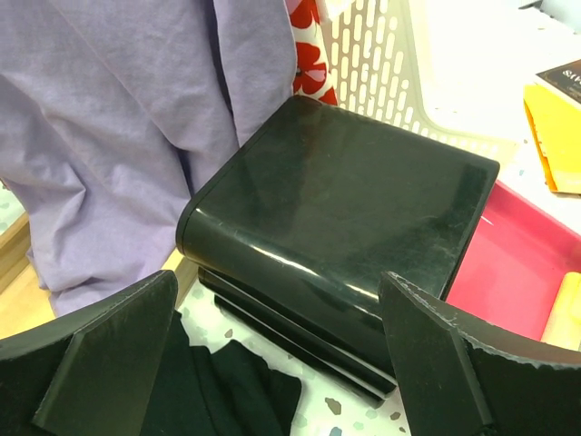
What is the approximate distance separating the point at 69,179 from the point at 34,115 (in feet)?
0.234

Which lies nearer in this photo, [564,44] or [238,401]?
[238,401]

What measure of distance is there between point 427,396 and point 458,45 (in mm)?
763

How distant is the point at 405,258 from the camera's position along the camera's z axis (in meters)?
0.228

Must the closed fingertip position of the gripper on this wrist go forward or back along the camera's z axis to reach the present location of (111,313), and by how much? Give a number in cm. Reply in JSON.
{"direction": "back", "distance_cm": 5.3}

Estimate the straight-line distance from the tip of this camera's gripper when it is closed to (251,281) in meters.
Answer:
0.105

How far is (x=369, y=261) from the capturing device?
0.229 meters

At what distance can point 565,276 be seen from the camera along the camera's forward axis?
0.282m

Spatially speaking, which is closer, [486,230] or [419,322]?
[419,322]

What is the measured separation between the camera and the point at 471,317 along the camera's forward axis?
0.310 ft

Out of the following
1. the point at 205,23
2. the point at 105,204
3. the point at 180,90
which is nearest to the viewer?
the point at 205,23

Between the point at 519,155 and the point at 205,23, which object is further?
the point at 519,155

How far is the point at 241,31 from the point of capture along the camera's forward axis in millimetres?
245

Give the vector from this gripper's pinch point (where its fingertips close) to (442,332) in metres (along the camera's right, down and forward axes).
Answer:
(0.044, 0.003, -0.062)

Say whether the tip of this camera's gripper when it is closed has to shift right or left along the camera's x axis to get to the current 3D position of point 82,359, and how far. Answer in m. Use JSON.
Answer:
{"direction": "left", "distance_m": 0.042}

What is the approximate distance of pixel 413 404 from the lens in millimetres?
107

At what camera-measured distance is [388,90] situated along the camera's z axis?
420 millimetres

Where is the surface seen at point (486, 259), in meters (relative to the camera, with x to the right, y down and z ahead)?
(0.156, 0.032, 0.289)

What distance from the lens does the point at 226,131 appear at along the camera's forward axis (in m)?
0.322

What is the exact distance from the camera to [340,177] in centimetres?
27.1

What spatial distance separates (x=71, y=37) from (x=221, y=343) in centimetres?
31.6

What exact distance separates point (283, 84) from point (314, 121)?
40 mm

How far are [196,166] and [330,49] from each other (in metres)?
0.202

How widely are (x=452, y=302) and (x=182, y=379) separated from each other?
233 millimetres

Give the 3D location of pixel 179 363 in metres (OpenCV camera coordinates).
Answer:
(-0.106, 0.129, 0.318)

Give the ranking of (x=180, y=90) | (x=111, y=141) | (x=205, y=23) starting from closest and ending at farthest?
1. (x=205, y=23)
2. (x=180, y=90)
3. (x=111, y=141)

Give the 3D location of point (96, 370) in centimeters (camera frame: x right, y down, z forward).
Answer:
(-5.0, 3.7, 8.8)
